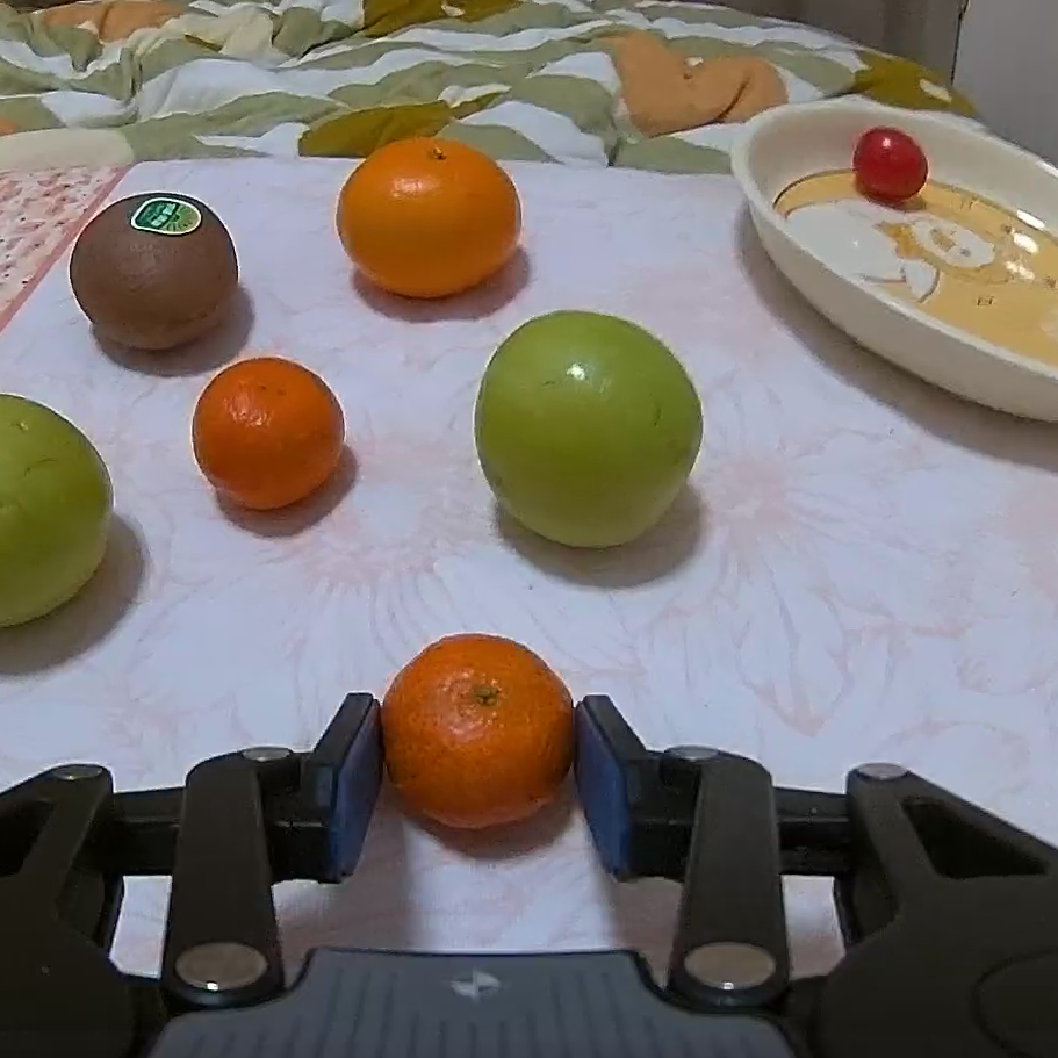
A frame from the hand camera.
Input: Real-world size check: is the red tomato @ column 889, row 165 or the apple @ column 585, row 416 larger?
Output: apple
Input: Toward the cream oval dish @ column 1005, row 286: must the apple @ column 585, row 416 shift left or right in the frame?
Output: right
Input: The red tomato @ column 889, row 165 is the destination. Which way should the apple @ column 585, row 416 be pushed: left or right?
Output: right
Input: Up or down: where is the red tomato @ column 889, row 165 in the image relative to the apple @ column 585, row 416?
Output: up
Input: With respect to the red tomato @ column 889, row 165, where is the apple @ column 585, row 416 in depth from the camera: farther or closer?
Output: closer
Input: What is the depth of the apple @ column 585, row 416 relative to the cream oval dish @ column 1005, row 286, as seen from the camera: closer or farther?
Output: closer
